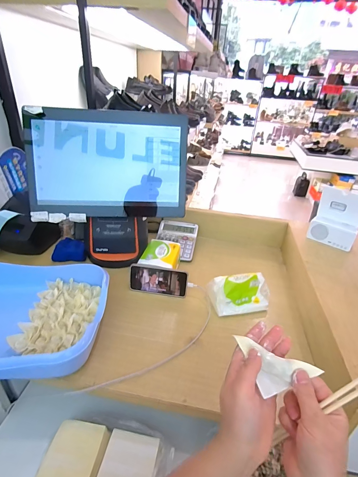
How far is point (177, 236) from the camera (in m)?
0.852
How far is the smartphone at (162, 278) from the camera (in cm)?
68.0
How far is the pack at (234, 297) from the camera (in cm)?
65.0
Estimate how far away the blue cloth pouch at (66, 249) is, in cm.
80.5
